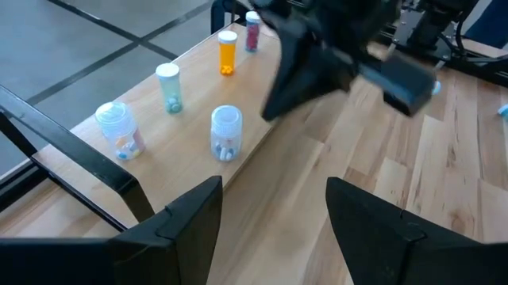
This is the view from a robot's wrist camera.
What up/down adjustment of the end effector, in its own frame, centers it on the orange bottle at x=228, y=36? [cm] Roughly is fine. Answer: up by 7
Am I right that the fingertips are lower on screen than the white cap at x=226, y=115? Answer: yes
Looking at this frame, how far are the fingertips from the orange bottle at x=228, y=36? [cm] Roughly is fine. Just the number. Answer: 31
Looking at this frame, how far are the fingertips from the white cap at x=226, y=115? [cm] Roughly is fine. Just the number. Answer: 17
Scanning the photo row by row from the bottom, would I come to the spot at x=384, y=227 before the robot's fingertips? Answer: yes
